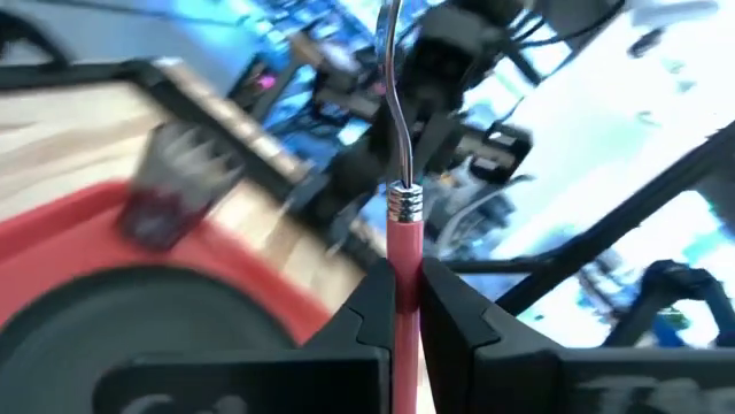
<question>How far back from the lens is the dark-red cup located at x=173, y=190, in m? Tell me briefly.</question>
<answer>Approximately 0.35 m.</answer>
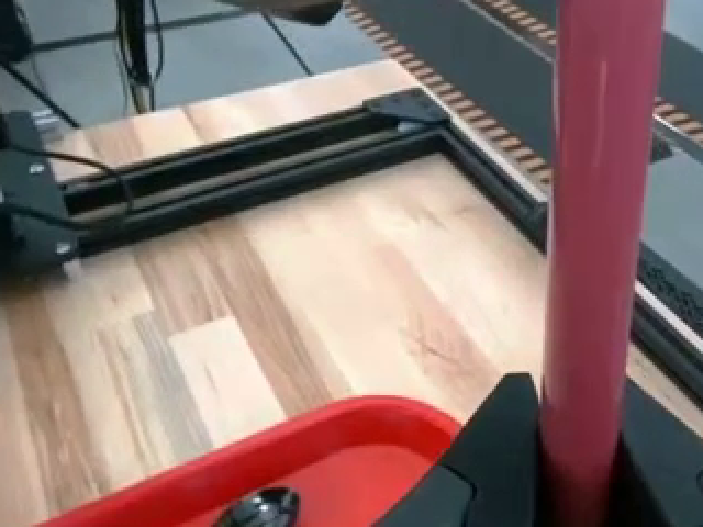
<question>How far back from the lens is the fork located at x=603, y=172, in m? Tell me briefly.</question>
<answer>Approximately 0.07 m.</answer>
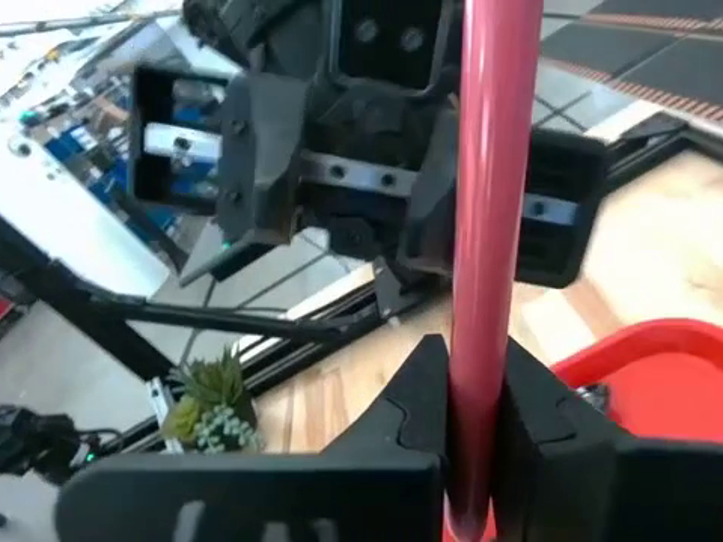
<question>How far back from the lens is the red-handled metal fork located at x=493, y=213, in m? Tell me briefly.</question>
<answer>Approximately 0.07 m.</answer>
